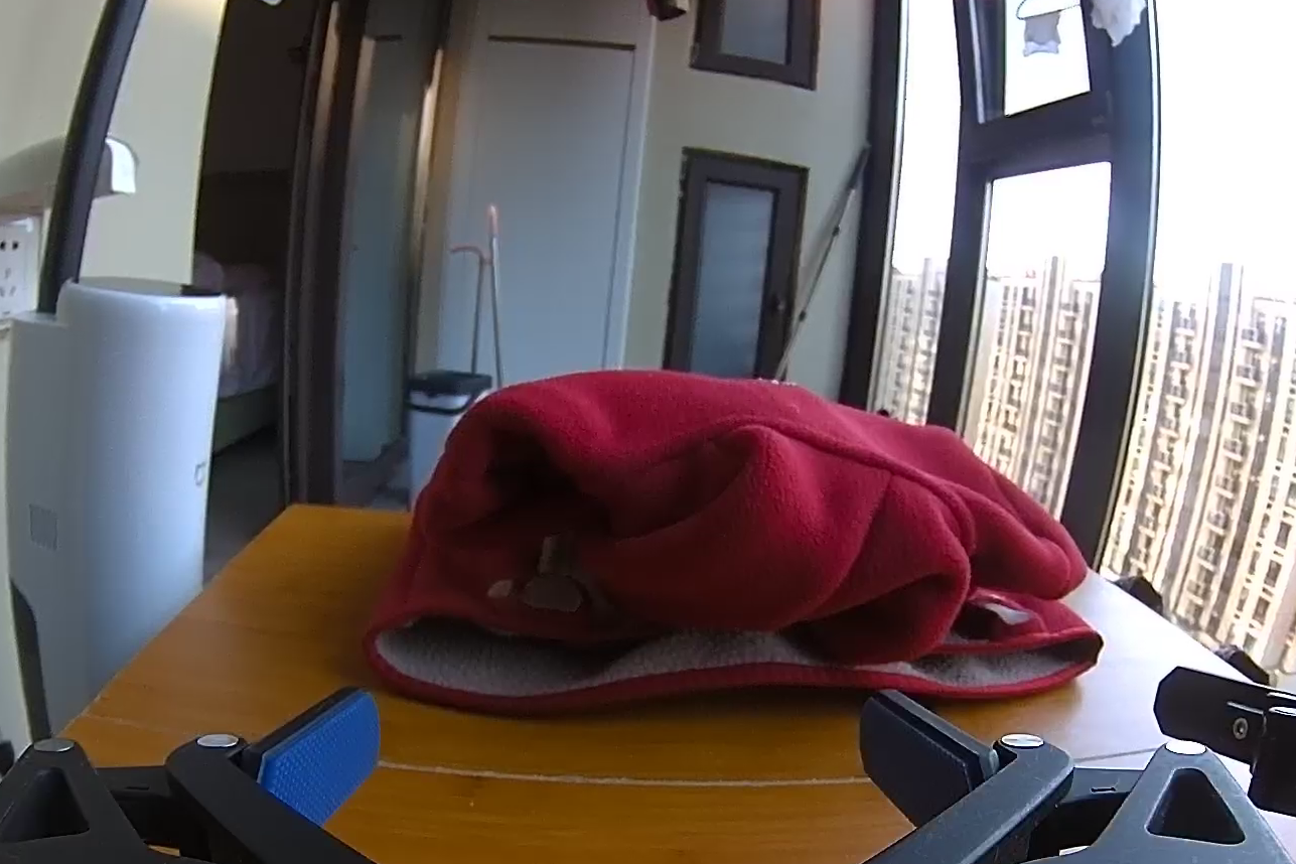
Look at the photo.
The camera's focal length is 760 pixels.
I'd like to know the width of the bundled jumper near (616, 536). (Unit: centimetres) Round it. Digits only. 12
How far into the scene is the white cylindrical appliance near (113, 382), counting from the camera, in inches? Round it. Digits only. 13
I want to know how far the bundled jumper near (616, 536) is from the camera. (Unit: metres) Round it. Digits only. 0.27
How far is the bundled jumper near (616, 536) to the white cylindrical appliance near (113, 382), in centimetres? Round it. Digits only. 27
